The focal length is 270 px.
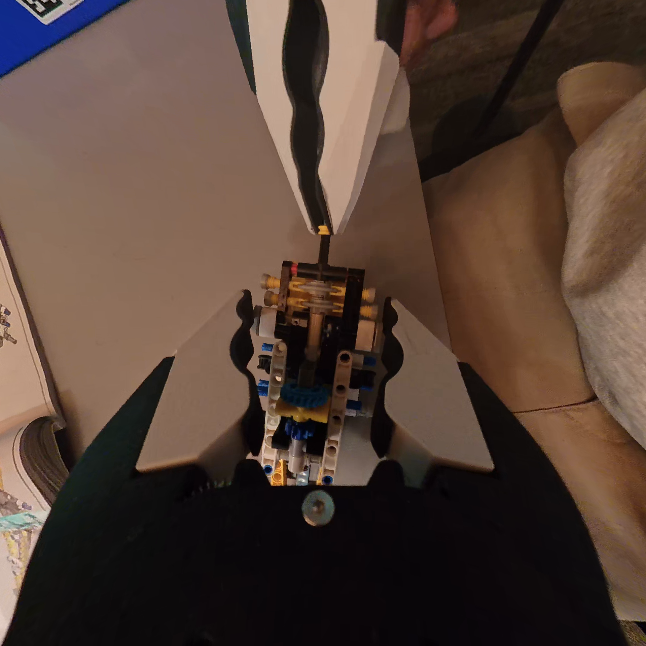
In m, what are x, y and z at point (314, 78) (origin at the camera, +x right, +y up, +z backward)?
(-0.004, 0.108, -0.120)

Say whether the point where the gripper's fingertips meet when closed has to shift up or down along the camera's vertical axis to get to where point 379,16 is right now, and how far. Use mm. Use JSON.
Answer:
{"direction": "up", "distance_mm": 79}

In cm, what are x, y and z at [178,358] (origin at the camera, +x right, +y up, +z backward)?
(-4.8, -1.2, -9.0)

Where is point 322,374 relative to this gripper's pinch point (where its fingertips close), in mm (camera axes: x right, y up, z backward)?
(0, -41, 15)

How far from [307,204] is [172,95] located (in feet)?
0.62

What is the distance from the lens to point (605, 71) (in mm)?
183

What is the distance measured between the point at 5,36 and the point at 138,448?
1.186 ft

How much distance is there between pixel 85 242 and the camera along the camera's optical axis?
0.22 m

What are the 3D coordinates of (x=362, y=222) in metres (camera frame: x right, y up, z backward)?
(0.027, 0.069, -0.188)

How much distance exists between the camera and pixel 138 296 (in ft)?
0.70

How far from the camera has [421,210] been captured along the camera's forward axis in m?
0.18

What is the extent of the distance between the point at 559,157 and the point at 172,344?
329 millimetres

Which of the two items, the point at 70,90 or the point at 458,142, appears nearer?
the point at 70,90

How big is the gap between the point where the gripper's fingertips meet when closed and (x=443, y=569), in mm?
123

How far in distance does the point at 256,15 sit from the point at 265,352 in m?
0.17

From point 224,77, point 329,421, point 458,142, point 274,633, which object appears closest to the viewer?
point 274,633

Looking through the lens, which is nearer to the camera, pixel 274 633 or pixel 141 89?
pixel 274 633

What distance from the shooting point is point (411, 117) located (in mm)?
867

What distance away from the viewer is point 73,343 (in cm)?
22.4

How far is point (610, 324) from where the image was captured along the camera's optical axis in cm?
13.0

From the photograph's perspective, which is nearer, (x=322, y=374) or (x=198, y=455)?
(x=198, y=455)

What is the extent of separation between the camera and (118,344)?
21.7cm

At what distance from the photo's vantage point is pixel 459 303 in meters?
0.22

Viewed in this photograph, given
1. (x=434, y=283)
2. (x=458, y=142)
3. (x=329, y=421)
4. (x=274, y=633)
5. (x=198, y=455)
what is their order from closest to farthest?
(x=274, y=633) → (x=198, y=455) → (x=329, y=421) → (x=434, y=283) → (x=458, y=142)

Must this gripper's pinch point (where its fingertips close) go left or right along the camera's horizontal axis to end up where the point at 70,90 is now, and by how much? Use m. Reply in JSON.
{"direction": "left", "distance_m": 0.212}

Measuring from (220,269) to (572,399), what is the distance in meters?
0.26

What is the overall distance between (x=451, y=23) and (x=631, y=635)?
60.3 cm
